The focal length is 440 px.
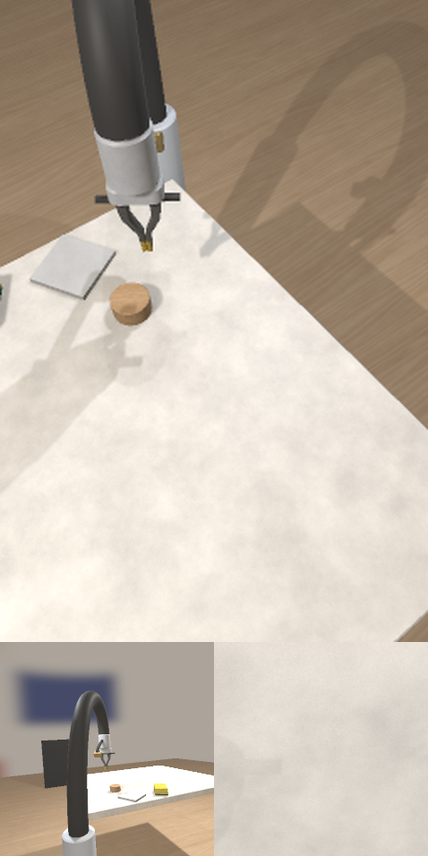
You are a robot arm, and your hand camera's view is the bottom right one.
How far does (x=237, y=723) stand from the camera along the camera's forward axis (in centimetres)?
22.2

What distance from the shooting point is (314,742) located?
0.779 feet

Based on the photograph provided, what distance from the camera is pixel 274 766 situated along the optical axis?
24.2cm

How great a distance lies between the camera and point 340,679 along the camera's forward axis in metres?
0.219
